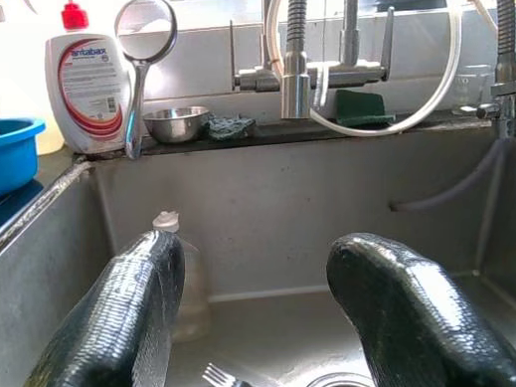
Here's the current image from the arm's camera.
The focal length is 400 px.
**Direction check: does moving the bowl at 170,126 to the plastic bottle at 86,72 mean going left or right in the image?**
left

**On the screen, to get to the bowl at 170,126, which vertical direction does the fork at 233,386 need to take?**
up

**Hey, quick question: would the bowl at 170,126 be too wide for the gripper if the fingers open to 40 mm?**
yes

